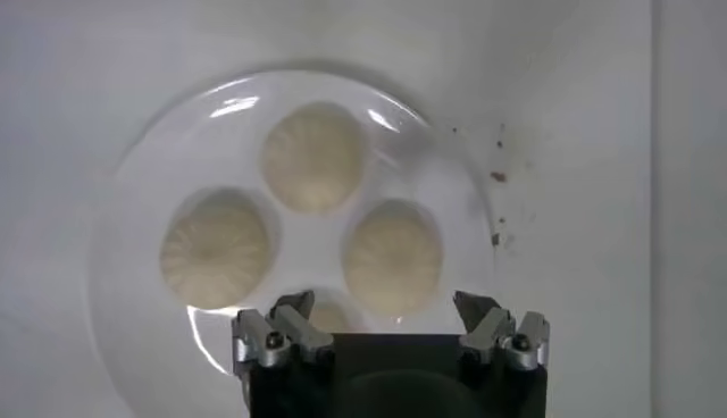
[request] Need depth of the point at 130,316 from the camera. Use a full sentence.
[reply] By my estimate, the point at 130,316 is 0.291 m from the camera.
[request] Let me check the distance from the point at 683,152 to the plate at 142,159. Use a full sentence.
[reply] Taking depth into account, the point at 683,152 and the plate at 142,159 are 0.458 m apart.
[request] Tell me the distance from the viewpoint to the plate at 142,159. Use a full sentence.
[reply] In this image, the depth of the plate at 142,159 is roughly 0.286 m.
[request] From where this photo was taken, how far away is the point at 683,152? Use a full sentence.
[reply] From the lens, the point at 683,152 is about 0.329 m away.
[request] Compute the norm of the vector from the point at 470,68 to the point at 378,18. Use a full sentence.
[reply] Measured point to point, the point at 470,68 and the point at 378,18 are 0.090 m apart.
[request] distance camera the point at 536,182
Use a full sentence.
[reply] In this image, the depth of the point at 536,182 is roughly 0.324 m.
